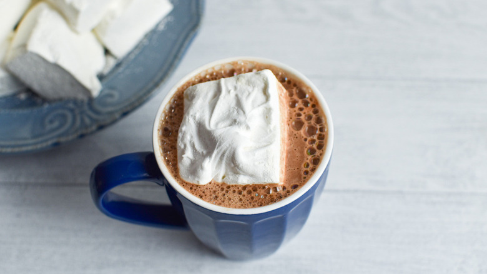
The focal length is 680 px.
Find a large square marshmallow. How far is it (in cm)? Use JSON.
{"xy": [231, 131], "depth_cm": 32.8}
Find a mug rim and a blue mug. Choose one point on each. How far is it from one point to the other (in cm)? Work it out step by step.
Mug rim: pixel (243, 210), depth ≈ 32.9 cm
Blue mug: pixel (200, 213), depth ≈ 34.5 cm
Gap in the image plane ≈ 2.2 cm
Depth gap = 34.5 − 32.9 = 1.6 cm
Straight-line distance = √(gap in the image plane² + depth gap²) = √(2.2² + 1.6²) = 2.7 cm
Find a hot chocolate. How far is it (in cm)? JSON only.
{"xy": [295, 144], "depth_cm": 35.1}
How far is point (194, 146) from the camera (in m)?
0.335
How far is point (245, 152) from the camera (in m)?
0.329
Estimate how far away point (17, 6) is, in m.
0.453
